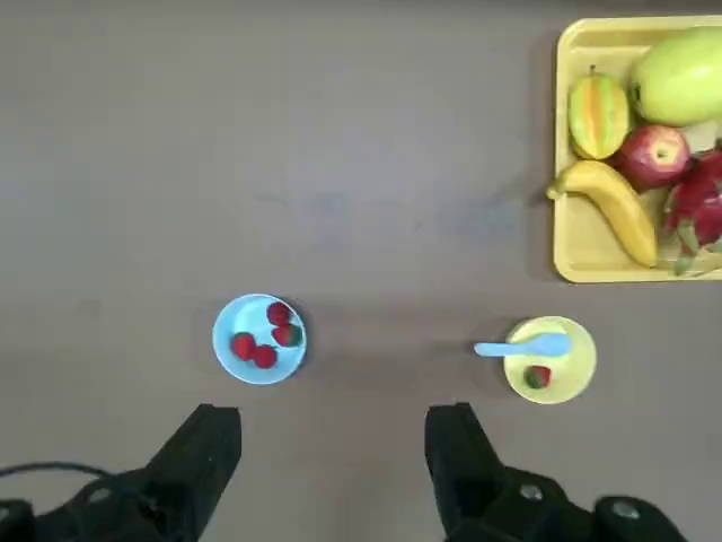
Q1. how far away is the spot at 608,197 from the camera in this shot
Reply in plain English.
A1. The camera is separated from the spot at 608,197 by 0.548m.

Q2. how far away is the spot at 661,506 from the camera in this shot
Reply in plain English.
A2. The camera is separated from the spot at 661,506 by 0.638m.

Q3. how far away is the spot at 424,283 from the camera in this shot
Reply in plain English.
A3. The camera is separated from the spot at 424,283 by 0.603m.

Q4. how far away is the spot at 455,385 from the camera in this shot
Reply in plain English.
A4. The camera is separated from the spot at 455,385 by 0.618m.

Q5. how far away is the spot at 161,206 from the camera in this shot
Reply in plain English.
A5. The camera is separated from the spot at 161,206 by 0.591m.

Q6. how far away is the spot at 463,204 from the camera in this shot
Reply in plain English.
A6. The camera is separated from the spot at 463,204 by 0.592m.

